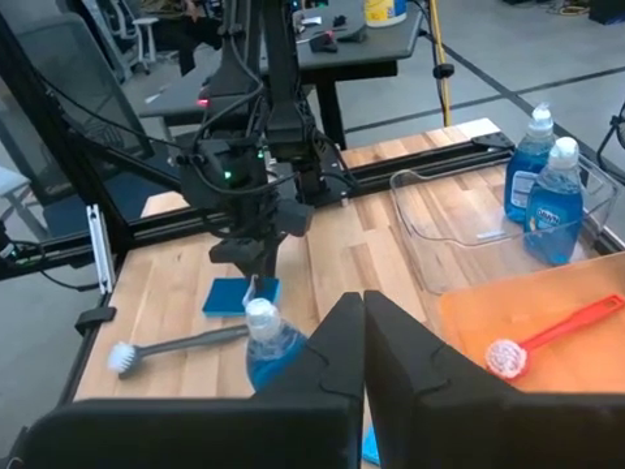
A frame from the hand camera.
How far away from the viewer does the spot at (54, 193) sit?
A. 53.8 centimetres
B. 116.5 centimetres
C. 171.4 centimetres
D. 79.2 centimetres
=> C. 171.4 centimetres
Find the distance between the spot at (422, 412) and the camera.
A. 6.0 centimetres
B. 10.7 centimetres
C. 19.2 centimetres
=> A. 6.0 centimetres
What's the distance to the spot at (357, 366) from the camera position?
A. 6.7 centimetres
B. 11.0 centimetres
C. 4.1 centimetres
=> A. 6.7 centimetres
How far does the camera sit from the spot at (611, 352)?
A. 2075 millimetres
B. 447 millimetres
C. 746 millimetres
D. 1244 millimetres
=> B. 447 millimetres
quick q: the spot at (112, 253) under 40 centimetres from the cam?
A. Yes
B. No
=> B. No
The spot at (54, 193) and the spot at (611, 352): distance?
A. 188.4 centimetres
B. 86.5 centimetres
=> A. 188.4 centimetres
